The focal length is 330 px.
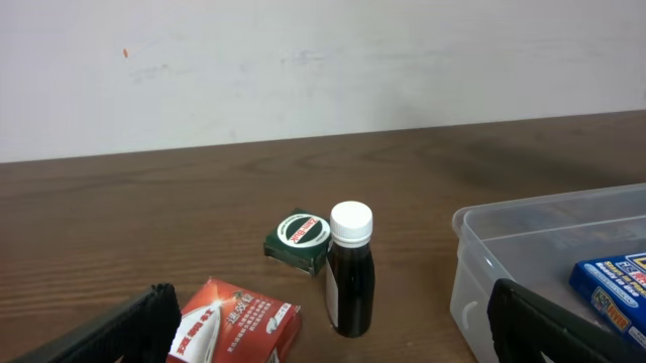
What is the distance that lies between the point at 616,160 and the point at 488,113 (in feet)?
0.707

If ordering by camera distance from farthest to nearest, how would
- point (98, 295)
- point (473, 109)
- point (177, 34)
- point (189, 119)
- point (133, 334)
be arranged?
point (473, 109) → point (189, 119) → point (177, 34) → point (98, 295) → point (133, 334)

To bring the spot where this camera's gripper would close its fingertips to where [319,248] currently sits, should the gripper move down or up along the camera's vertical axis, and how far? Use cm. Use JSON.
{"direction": "down", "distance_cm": 3.2}

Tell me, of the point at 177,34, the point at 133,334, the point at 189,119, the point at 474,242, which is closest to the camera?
the point at 133,334

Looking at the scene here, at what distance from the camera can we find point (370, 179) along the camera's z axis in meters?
0.488

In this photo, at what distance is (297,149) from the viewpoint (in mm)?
581

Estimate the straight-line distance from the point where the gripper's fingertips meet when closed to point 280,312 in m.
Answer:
0.174

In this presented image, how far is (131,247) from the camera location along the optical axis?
0.372 meters

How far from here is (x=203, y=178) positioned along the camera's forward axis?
50.2cm

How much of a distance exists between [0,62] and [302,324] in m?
0.588

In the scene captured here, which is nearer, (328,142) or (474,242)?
(474,242)

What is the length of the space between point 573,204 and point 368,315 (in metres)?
0.193

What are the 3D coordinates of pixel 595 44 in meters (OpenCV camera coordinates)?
(0.503, -0.257, 0.606)

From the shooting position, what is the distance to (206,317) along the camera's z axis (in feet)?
0.816

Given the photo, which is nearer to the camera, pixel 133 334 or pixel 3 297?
pixel 133 334

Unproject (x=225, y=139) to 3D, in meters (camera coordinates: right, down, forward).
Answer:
(-0.181, -0.078, 0.594)

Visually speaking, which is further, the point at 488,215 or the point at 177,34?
the point at 177,34

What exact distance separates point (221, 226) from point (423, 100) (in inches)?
16.67

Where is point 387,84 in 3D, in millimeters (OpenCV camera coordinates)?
(109, -174, 580)

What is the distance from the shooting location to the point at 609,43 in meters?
0.611

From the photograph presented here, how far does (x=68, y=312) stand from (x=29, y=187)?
1.042ft

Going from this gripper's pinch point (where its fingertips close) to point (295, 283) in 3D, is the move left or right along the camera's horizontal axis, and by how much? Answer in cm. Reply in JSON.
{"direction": "left", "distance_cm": 2.9}

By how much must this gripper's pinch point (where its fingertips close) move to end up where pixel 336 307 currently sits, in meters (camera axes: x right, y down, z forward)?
(0.010, 0.064, 0.161)

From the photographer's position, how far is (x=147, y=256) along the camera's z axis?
36.0 cm

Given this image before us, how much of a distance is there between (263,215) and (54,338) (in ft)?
0.747

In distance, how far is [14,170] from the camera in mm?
544

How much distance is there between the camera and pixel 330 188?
471 millimetres
